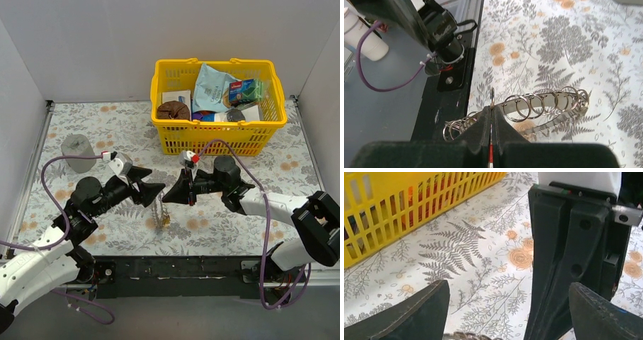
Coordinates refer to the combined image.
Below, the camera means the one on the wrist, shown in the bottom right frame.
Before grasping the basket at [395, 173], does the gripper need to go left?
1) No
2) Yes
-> 2
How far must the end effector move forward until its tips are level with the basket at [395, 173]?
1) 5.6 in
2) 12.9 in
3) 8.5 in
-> 3
